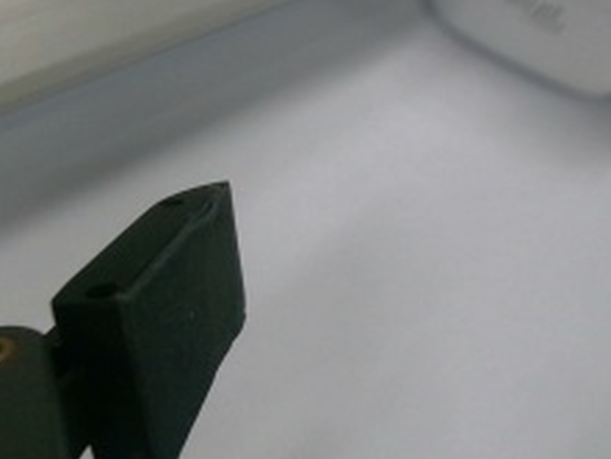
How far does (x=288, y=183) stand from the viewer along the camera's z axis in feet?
0.754

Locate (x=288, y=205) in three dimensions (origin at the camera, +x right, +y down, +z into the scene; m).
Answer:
(-0.005, -0.009, 0.225)

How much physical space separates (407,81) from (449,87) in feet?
0.064

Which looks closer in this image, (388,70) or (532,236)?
(532,236)

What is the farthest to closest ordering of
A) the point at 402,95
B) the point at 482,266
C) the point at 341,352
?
the point at 402,95, the point at 482,266, the point at 341,352

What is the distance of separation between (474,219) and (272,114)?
0.298 feet

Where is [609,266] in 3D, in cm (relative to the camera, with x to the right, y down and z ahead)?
(12.3, 1.5, 22.6)

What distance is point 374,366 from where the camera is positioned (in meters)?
0.195

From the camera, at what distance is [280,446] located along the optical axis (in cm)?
17.8

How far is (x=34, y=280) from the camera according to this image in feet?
0.653

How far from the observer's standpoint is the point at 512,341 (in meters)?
0.204

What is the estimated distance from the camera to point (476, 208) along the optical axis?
234 millimetres

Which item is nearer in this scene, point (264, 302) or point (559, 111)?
point (264, 302)

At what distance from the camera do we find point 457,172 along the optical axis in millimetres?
243

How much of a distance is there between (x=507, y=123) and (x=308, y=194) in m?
0.102

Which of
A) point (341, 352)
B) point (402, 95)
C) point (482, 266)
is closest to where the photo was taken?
point (341, 352)

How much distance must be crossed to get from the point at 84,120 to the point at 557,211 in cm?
18.6

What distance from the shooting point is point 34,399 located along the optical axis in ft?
0.223

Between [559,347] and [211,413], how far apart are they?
12.1 centimetres

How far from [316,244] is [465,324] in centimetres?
6.0

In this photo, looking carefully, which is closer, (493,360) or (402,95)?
(493,360)

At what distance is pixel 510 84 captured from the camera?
276mm

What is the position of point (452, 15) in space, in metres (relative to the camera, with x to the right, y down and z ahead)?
(0.068, -0.100, 0.275)
